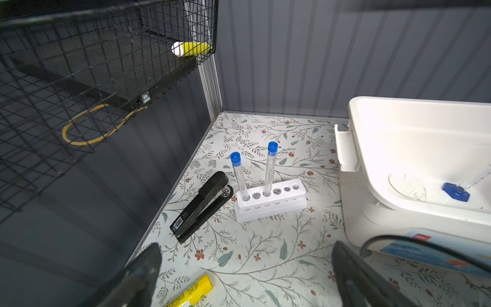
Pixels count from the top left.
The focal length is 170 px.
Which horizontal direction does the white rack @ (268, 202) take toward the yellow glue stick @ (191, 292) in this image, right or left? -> left
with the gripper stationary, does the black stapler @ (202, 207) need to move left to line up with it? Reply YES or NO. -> NO
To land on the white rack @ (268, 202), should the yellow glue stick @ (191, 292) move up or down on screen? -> up
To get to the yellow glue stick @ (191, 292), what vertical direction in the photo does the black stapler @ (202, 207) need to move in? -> down
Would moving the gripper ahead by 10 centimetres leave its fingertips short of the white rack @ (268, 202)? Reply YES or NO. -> YES
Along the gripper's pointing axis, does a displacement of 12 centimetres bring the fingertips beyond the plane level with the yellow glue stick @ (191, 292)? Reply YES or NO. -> YES
